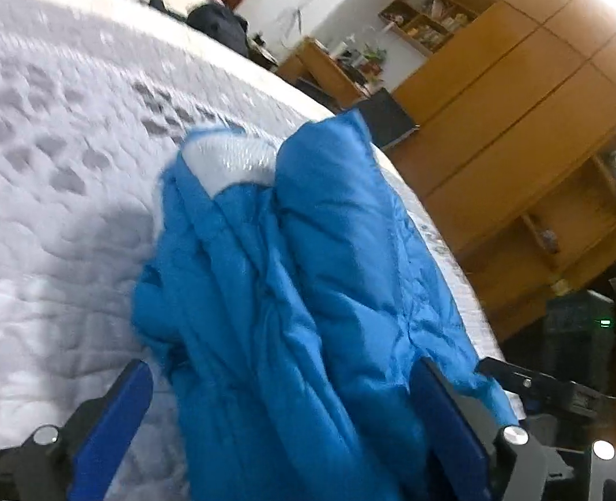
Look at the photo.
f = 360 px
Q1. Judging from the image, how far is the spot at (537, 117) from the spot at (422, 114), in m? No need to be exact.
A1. 0.68 meters.

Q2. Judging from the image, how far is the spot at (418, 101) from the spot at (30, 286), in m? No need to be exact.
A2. 2.14 meters.

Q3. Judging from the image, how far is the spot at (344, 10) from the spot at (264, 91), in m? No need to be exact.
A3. 2.83 meters.

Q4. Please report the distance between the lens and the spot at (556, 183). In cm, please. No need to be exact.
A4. 135 centimeters.

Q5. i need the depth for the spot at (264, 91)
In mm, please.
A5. 529 millimeters.

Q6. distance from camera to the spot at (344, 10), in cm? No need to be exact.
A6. 261 centimeters.

